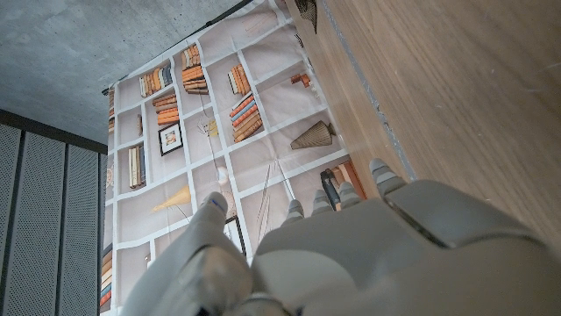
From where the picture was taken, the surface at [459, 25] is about 0.14 metres away.
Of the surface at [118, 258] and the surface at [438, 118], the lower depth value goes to the surface at [438, 118].
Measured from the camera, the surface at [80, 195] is 1.23 metres away.
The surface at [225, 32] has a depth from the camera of 0.80 metres.
